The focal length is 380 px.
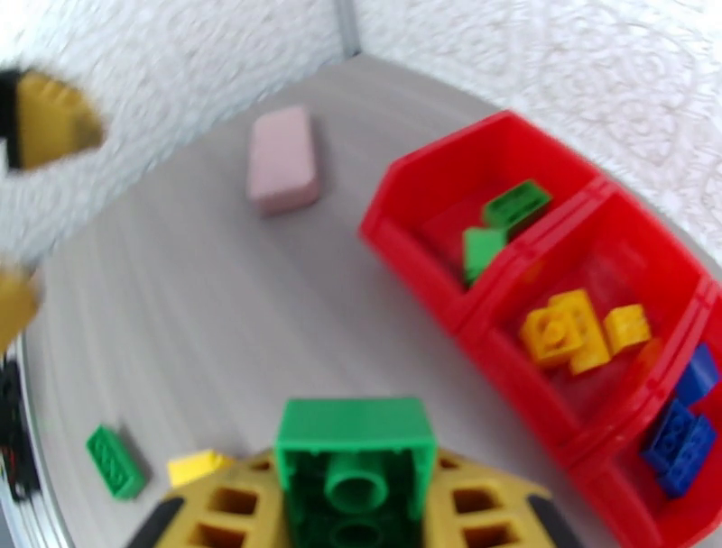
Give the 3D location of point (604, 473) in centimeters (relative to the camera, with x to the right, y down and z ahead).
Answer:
(14.8, 11.8, 16.1)

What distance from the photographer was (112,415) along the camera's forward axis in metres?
0.272

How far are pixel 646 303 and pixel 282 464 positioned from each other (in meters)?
0.326

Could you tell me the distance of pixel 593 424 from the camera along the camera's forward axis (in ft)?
0.608

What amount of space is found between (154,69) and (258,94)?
20.1 centimetres

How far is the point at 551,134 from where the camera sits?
1.385 ft

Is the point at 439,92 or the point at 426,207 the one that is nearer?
the point at 426,207

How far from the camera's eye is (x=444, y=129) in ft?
1.388

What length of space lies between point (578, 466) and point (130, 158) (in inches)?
26.84

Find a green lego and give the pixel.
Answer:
[355,448]

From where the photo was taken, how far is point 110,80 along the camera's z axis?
40.4 cm

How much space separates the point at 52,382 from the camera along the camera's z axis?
0.298 m

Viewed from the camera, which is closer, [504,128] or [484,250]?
[484,250]

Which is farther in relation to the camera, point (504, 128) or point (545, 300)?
point (504, 128)

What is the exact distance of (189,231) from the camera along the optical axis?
1.260ft

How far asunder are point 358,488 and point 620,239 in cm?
29.5

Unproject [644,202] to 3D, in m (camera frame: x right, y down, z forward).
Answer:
(0.332, -0.087, 0.328)

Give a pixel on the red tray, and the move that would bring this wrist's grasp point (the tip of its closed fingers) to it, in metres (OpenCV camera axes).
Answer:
[411,274], offset (0.036, -0.051, 0.184)

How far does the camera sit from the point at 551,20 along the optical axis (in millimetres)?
305
